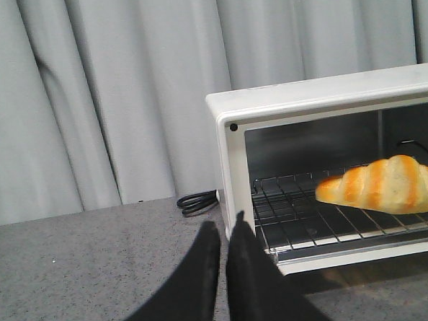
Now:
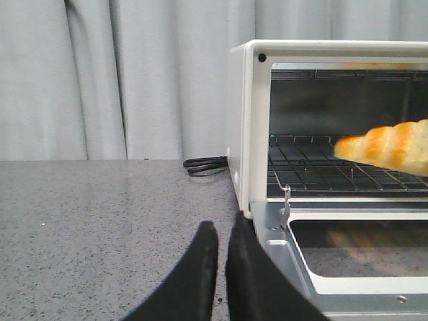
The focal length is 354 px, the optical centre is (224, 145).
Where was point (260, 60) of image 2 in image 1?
[232, 129]
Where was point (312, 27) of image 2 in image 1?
[282, 52]
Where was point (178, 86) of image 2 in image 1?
[161, 126]
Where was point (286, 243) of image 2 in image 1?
hidden
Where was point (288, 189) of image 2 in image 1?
[275, 251]
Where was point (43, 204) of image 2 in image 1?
[46, 275]
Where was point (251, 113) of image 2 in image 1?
[231, 179]
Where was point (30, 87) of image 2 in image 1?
[16, 150]
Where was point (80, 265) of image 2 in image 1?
out of view
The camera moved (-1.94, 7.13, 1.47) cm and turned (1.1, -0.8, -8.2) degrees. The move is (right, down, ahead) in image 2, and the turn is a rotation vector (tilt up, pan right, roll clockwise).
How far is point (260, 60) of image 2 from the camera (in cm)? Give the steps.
In image 1: (232, 129)
Lens distortion: small
Without the rotation = (232, 129) rotated by (-1.1, 0.8, 8.2) degrees = (239, 137)
Disparity in y = 137 - 60 = 77 px
Pixels from centre = 137 - 145 = -8 px
Depth = (focal length · move down - pixels from centre · move ahead) / disparity = (354 · 7.13 - (-8) · 1.47) / 77 = (2524.02 - (-11.76)) / 77 = 2535.78 / 77 = 32.9 cm
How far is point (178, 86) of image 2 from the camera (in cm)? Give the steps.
In image 1: (161, 126)
Lens distortion: small
Without the rotation = (161, 126) rotated by (-1.1, 0.8, 8.2) degrees = (169, 124)
Disparity in y = 124 - 86 = 38 px
Pixels from centre = 124 - 145 = -21 px
Depth = (focal length · move down - pixels from centre · move ahead) / disparity = (354 · 7.13 - (-21) · 1.47) / 38 = (2524.02 - (-30.87)) / 38 = 2554.89 / 38 = 67.2 cm
